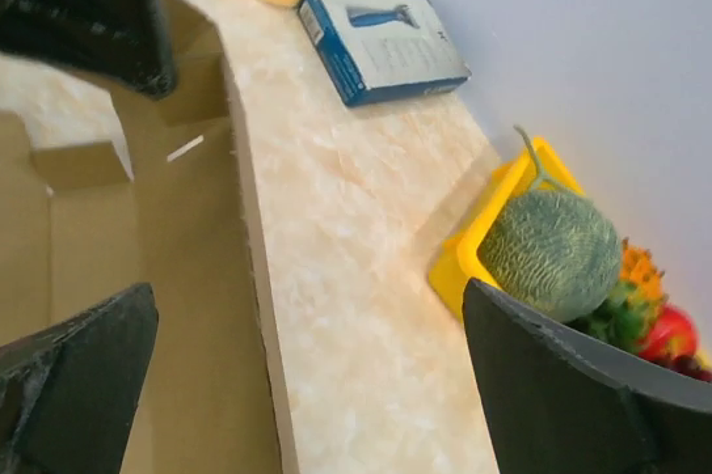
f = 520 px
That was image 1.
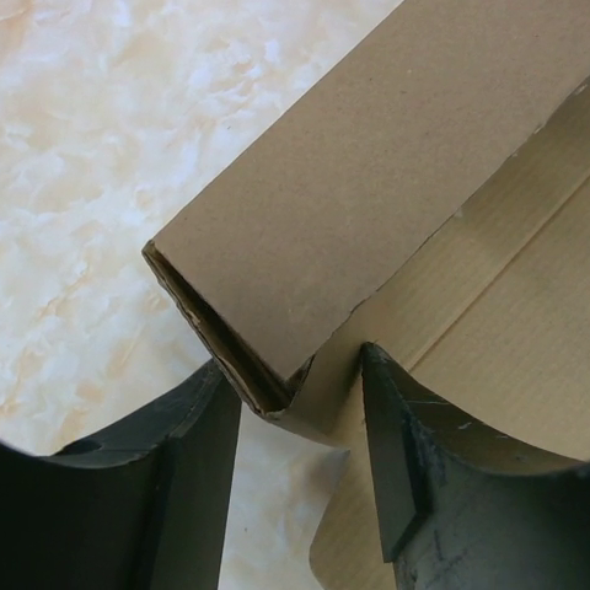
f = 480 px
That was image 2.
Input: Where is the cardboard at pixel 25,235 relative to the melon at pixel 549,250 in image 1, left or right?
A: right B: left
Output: B: left
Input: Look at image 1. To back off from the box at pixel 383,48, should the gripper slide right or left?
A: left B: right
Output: A: left
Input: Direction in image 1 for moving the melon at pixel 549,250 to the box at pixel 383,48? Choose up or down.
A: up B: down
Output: A: up
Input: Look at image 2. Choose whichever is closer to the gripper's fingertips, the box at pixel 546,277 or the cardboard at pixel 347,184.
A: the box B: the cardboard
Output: B: the cardboard
